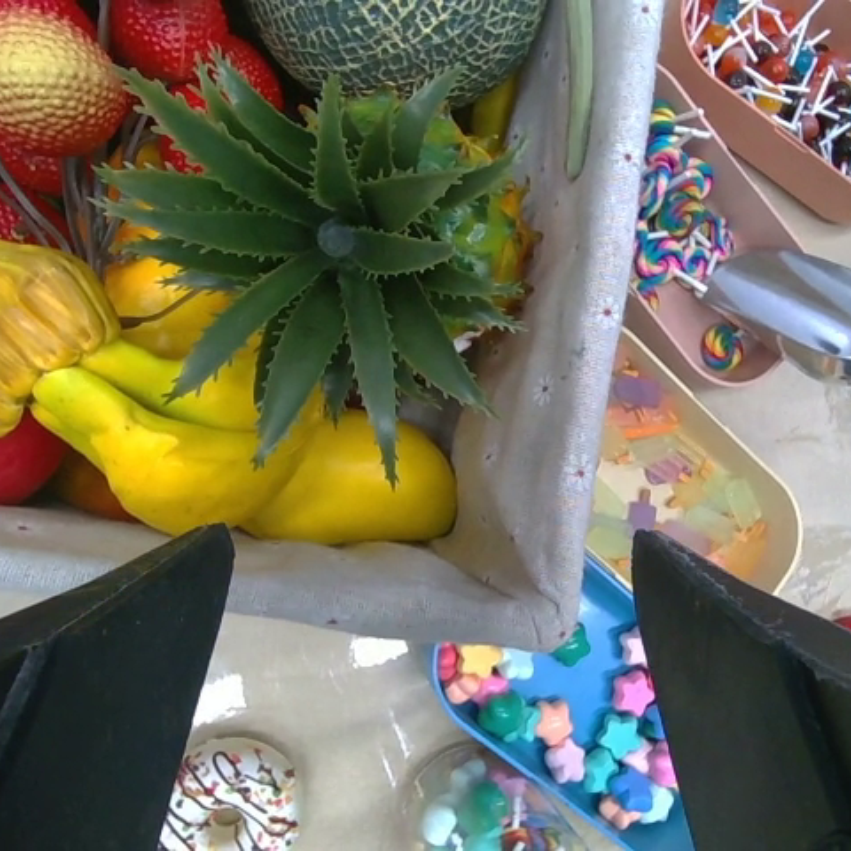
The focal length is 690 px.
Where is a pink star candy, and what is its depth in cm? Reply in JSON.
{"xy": [635, 692], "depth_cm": 37.2}
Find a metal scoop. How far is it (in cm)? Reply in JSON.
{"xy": [835, 320], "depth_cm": 32.7}
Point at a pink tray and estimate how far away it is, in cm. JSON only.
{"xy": [733, 195], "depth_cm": 39.0}
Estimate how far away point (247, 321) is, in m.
0.153
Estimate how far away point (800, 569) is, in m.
0.424
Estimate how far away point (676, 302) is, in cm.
40.7
